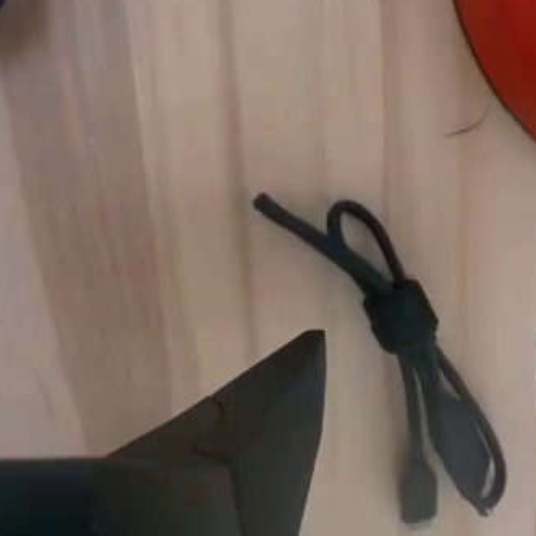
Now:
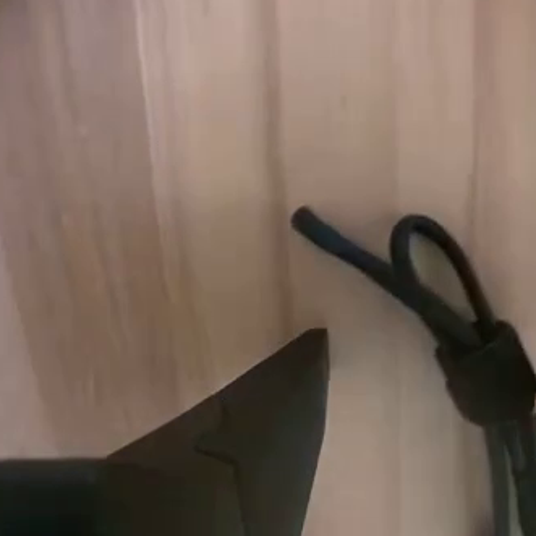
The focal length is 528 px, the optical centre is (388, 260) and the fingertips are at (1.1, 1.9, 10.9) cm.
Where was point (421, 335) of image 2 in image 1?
[353, 290]
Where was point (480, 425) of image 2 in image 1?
[394, 353]
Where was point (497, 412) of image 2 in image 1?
[405, 341]
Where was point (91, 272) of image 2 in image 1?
[98, 248]
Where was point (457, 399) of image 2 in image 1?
[379, 337]
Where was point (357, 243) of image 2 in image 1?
[303, 220]
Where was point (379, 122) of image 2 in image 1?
[314, 126]
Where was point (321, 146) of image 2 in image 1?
[272, 147]
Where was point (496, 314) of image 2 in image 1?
[406, 273]
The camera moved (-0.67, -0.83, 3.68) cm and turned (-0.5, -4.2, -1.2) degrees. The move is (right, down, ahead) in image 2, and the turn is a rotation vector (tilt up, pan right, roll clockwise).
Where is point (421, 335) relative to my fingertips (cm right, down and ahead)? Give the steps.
Same point in image 1: (353, 290)
Lens distortion: small
Without the rotation = (353, 290) rotated by (0.5, 4.2, 1.2) degrees = (391, 285)
Shift in y = 285 - 335 = -50 px
Pixels from centre = 285 - 260 = 25 px
Depth = (focal length * move down - pixels from centre * move ahead) / shift = (528 * (-0.83) - 25 * 3.68) / (-50) = (-438.24 - 92) / (-50) = -530.24 / (-50) = 10.6 cm
Right of the camera = (x - centre x) * depth / focal length = (421 - 388) * 10.6 / 528 = 0.7 cm
Down from the camera = (y - centre y) * depth / focal length = (335 - 260) * 10.6 / 528 = 1.5 cm
Offset = (right, down, depth) - fingertips = (0.7, 1.5, 10.6) - (1.1, 1.9, 10.9) = (-0.4, -0.4, -0.3) cm
Between the fingers? yes
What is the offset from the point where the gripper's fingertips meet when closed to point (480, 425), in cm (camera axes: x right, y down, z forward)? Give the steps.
Same point in image 1: (394, 353)
Lens distortion: small
Without the rotation = (394, 353) rotated by (0.5, 4.2, 1.2) degrees = (431, 349)
Shift in y = 349 - 425 = -76 px
Pixels from centre = 349 - 260 = 89 px
Depth = (focal length * move down - pixels from centre * move ahead) / shift = (528 * (-0.83) - 89 * 3.68) / (-76) = (-438.24 - 327.52) / (-76) = -765.76 / (-76) = 10.1 cm
Right of the camera = (x - centre x) * depth / focal length = (480 - 388) * 10.1 / 528 = 1.8 cm
Down from the camera = (y - centre y) * depth / focal length = (425 - 260) * 10.1 / 528 = 3.2 cm
Offset = (right, down, depth) - fingertips = (1.8, 3.2, 10.1) - (1.1, 1.9, 10.9) = (0.7, 1.3, -0.8) cm
Between the fingers? yes
